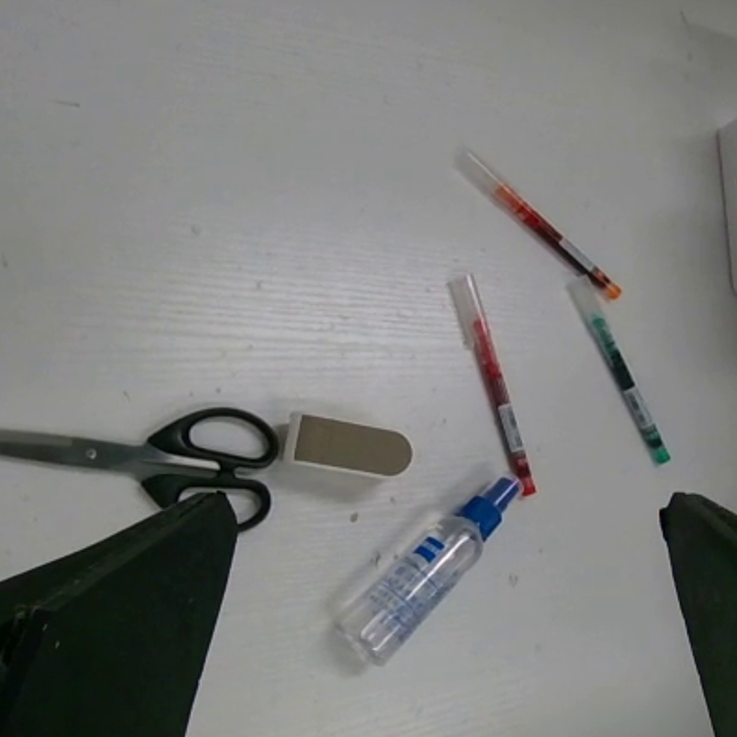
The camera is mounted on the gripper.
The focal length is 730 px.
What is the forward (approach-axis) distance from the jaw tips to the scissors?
12.7 cm
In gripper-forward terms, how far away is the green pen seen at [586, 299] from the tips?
29.8 cm
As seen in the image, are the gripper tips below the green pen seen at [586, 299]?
Yes
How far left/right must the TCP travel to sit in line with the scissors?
Left: 14.9 cm
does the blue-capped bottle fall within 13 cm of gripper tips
No
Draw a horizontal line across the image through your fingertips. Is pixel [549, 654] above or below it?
Below
